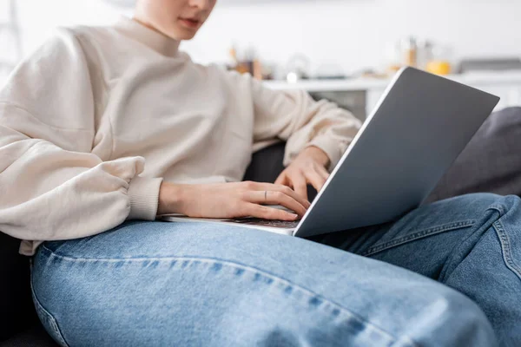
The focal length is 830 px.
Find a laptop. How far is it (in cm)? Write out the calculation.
Position in the image: (389, 156)
Opposite edges: (162, 219), (483, 91)
Span in pixels = sqrt((483 - 162)^2 + (219 - 91)^2) = 346 px
Physical span: about 43.0 cm
Distance from the camera = focal length * physical span / span in pixels = 830 * 43.0 / 346 = 103.2 cm
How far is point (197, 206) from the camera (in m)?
1.08
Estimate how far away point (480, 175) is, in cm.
144.0
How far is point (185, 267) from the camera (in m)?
0.89
